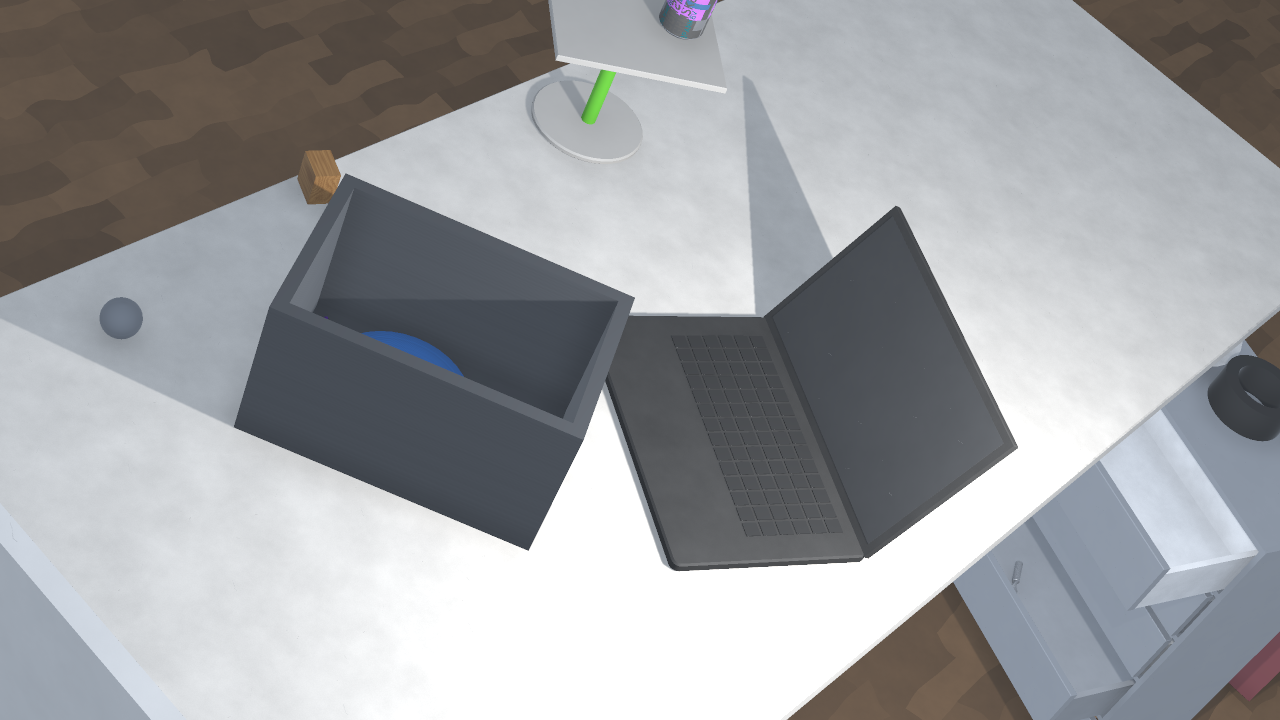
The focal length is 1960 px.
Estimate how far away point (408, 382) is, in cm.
174.0
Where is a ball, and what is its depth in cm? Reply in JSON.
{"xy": [121, 318], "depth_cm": 183.1}
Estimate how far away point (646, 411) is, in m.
2.010
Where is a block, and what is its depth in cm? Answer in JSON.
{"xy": [318, 176], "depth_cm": 203.4}
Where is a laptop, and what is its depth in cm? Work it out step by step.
Location: (807, 414)
Edges: (640, 482), (968, 346)
Size in pixels = sqrt((968 - 640)^2 + (482 - 346)^2) = 355 px
Physical size: about 35.7 cm
Depth = focal length * physical size / size in pixels = 1960 * 35.7 / 355 = 197.1 cm
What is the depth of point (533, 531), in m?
1.835
